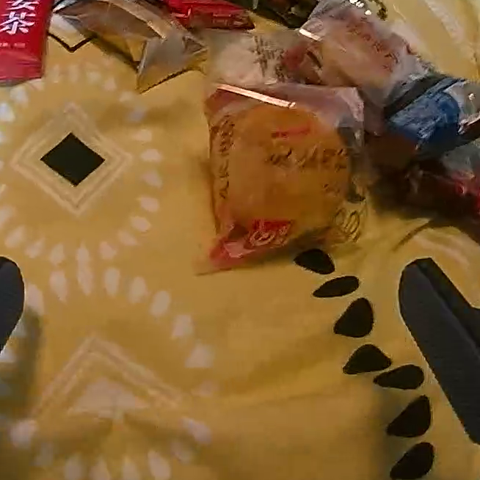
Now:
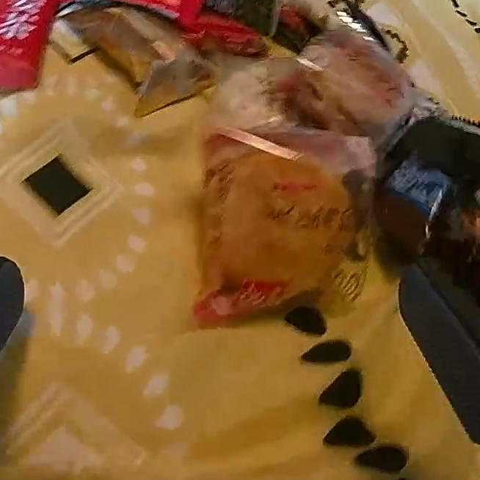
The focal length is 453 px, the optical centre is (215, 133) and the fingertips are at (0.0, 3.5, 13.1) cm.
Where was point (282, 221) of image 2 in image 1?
[282, 165]
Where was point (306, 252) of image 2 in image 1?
[307, 193]
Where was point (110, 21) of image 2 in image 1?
[104, 9]
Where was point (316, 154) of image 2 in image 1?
[308, 103]
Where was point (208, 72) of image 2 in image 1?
[199, 46]
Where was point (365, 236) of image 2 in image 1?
[362, 179]
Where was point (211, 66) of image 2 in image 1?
[201, 41]
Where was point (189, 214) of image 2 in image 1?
[197, 173]
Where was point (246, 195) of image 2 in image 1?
[248, 146]
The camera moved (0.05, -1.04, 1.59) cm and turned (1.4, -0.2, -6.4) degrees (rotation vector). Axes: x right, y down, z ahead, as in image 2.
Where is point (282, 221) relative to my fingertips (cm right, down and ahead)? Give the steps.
In image 1: (282, 165)
Lens distortion: small
Corrected for the turn = (282, 165) rotated by (-1.4, 0.2, 6.4) degrees = (279, 184)
Parallax in y = 184 - 221 = -37 px
Pixels from centre = 184 - 133 = 51 px
Depth = (focal length * move down - pixels from centre * move ahead) / parallax = (453 * (-1.04) - 51 * 1.59) / (-37) = (-471.12 - 81.09) / (-37) = -552.21 / (-37) = 14.9 cm
Right of the camera = (x - centre x) * depth / focal length = (282 - 215) * 14.9 / 453 = 2.2 cm
Down from the camera = (y - centre y) * depth / focal length = (221 - 133) * 14.9 / 453 = 2.9 cm
From the fingertips = (right, down, depth) - fingertips = (2.2, 2.9, 14.9) - (0.0, 3.5, 13.1) = (2.2, -0.6, 1.8) cm
Would the fingertips close on that exact spot? no
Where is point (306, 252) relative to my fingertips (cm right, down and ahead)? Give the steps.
In image 1: (307, 193)
Lens distortion: too large to triangulate
Depth by eye: about 14.6 cm
Right of the camera: about 3.1 cm
Down from the camera: about 4.0 cm
From the fingertips = (right, down, depth) - fingertips = (3.1, 4.0, 14.6) - (0.0, 3.5, 13.1) = (3.1, 0.5, 1.5) cm
Would the fingertips close on that exact spot? maybe
